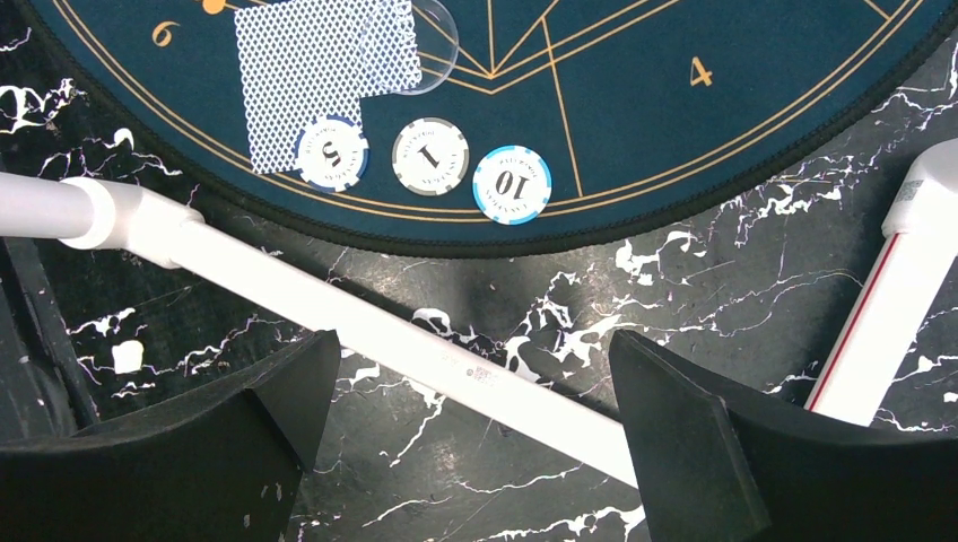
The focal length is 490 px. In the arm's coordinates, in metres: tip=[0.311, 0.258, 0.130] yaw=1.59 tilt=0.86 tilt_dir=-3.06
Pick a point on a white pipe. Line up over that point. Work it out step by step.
White pipe: at (44, 206)
Spot straight below the gripper: (488, 308)
Error right in the image ≈ -0.180 m
Error up in the image ≈ 0.047 m
Image right, in the arm's axes = (cos(yaw), sin(yaw)) = (cos(1.59), sin(1.59)) = (-0.019, 1.000)
Image up, in the arm's axes = (-sin(yaw), cos(yaw)) = (-1.000, -0.019)
Move = error right * image right + error up * image up = -0.180 * (-0.019, 1.000) + 0.047 * (-1.000, -0.019) = (-0.044, -0.181) m
New position = tip + move = (0.311, 0.258) + (-0.044, -0.181) = (0.267, 0.077) m
Distance to move = sqrt((-0.044)^2 + (-0.181)^2) = 0.186 m
Lined up already (within 0.02 m)? 0.186 >= 0.02, so no
